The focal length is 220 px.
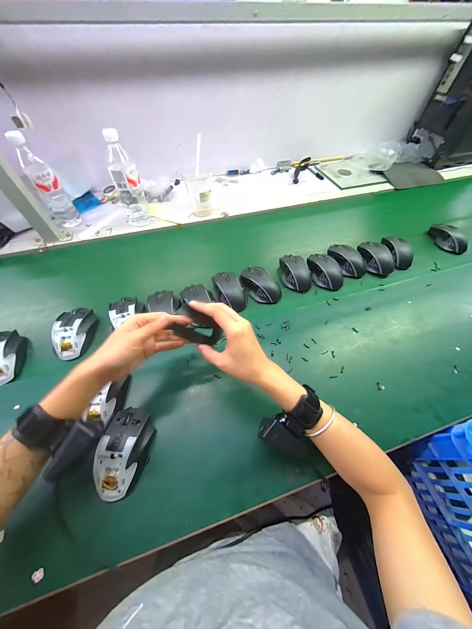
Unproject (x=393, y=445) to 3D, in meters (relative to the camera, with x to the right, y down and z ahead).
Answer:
(0.258, 0.214, 0.355)

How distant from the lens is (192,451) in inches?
13.75

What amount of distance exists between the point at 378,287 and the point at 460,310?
18.5cm

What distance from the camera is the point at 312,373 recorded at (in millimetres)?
421

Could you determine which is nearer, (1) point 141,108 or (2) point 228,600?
(2) point 228,600

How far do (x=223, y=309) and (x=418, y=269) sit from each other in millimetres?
594

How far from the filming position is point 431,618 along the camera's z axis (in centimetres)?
18.1

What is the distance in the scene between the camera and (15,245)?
0.609 m

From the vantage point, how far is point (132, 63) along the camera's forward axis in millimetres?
590

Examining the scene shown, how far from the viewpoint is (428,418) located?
14.87 inches

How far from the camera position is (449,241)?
24.37 inches

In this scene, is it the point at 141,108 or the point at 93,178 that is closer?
the point at 141,108

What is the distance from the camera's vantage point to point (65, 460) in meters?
0.251

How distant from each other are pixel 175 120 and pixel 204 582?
1048 millimetres

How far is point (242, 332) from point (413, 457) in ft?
1.440

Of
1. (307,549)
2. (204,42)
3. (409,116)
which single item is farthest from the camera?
(409,116)

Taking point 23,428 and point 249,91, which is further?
point 249,91

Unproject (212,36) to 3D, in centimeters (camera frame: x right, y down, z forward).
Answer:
(-6.3, -74.8, 58.6)

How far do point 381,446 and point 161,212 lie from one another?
810mm

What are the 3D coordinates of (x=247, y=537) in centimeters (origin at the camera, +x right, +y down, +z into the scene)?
(1.9, 36.0, 35.2)

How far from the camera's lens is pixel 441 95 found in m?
0.788

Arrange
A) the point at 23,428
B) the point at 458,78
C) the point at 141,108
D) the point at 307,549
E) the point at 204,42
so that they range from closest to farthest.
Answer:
the point at 23,428, the point at 307,549, the point at 204,42, the point at 141,108, the point at 458,78

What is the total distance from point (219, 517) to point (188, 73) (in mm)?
1052
